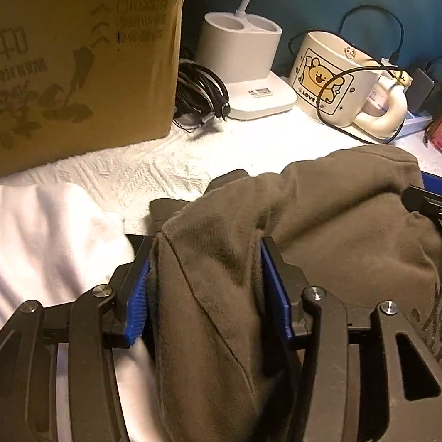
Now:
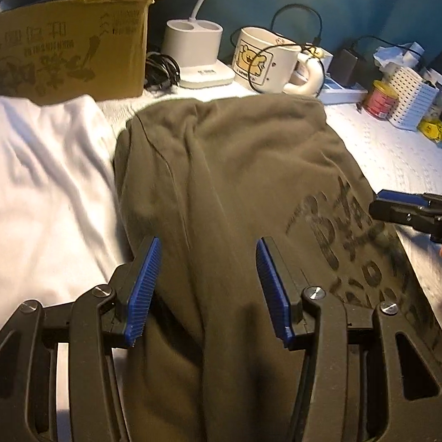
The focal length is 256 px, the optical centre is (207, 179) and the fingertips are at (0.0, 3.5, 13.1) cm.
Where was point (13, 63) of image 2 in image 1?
out of view
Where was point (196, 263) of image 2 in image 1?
out of view
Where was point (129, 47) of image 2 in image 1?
[149, 64]
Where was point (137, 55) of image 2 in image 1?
[163, 75]
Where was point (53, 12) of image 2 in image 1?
[2, 12]
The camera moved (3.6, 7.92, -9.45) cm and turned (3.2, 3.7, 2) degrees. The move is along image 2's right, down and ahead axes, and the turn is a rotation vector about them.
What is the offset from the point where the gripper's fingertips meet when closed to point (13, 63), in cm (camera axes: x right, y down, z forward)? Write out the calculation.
In image 1: out of view, so can't triangulate
Depth ≈ 17.2 cm
Right of the camera ≈ -18.5 cm
Down from the camera ≈ -11.0 cm
Offset = (right, down, depth) - fingertips = (-18.5, -11.0, 17.2) - (0.0, 3.5, 13.1) = (-18.5, -14.5, 4.1) cm
Between the fingers? no
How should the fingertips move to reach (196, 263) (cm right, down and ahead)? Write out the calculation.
In image 1: out of view, so can't triangulate
Depth ≈ 13.2 cm
Right of the camera ≈ -0.6 cm
Down from the camera ≈ 4.5 cm
Offset = (right, down, depth) - fingertips = (-0.6, 4.5, 13.2) - (0.0, 3.5, 13.1) = (-0.6, 1.0, 0.1) cm
Between the fingers? maybe
